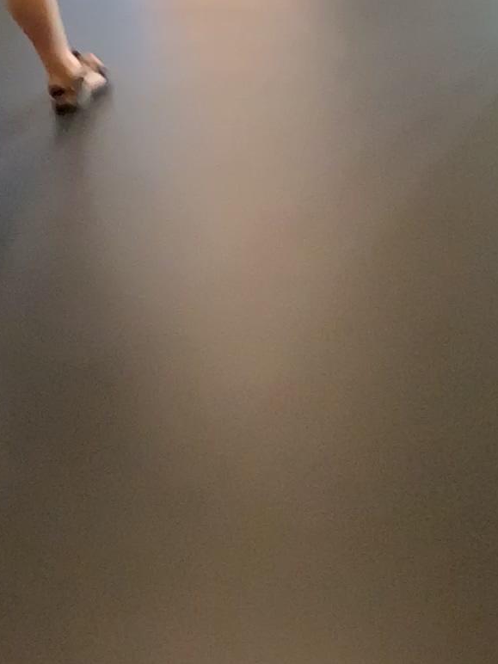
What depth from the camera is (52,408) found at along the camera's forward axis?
2.52 m

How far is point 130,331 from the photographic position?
270 cm

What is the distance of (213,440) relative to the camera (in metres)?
2.38

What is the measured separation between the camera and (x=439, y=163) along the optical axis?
3.10 metres

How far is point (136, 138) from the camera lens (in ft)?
11.3

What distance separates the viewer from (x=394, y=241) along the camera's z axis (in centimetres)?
285

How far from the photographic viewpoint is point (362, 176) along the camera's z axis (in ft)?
10.2

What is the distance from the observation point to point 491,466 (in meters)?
2.23

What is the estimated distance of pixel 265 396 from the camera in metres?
2.47
